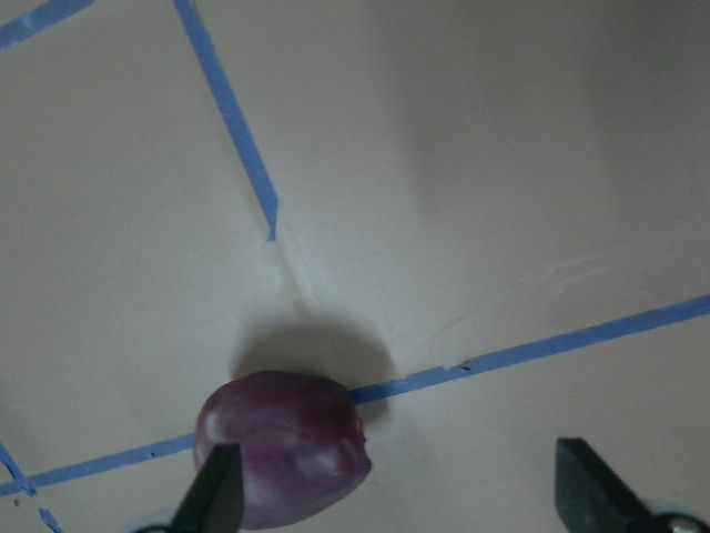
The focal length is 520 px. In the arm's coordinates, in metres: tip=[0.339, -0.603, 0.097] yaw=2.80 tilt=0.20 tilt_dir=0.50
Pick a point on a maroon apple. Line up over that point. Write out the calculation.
Maroon apple: at (294, 424)
Spot straight below the gripper: (409, 325)
Offset right in the image ~ -0.053 m
Offset up in the image ~ -0.038 m
Image right, in the arm's axes = (cos(yaw), sin(yaw)) = (cos(2.80), sin(2.80)) = (-0.942, 0.335)
Image up, in the arm's axes = (-sin(yaw), cos(yaw)) = (-0.335, -0.942)
Move = offset right * image right + offset up * image up = -0.053 * (-0.942, 0.335) + (-0.038) * (-0.335, -0.942) = (0.063, 0.018) m
Target = tip + move = (0.339, -0.603) + (0.063, 0.018) = (0.402, -0.585) m
Distance to move = sqrt(0.063**2 + 0.018**2) = 0.066 m
Lined up already (within 0.02 m)? 0.066 >= 0.02, so no
